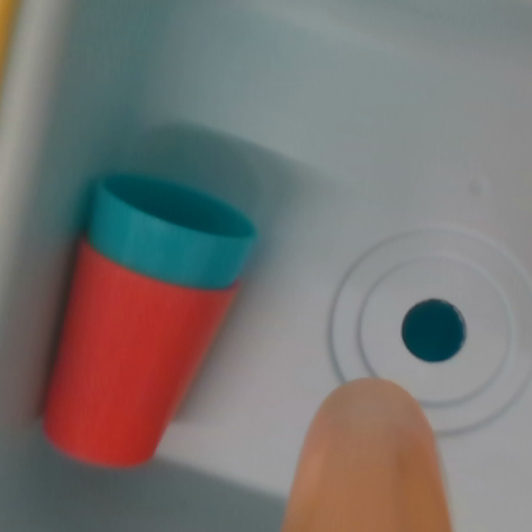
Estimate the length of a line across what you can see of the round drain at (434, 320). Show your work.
Actual size ≈ 5.8 cm
Endpoints: (349, 273), (530, 373)
Apparent size = √((530 − 349)² + (373 − 273)²) = 207 px
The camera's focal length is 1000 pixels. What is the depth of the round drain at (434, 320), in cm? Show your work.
Distance from the camera = focal length × actual size / apparent size = 1000 × 5.8 / 207 = 28.0 cm
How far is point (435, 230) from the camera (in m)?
0.275
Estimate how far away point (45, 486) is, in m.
0.270
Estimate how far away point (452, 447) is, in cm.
28.3
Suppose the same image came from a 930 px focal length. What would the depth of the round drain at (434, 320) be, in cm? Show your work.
Distance from the camera = focal length × actual size / apparent size = 930 × 5.8 / 207 = 26.1 cm
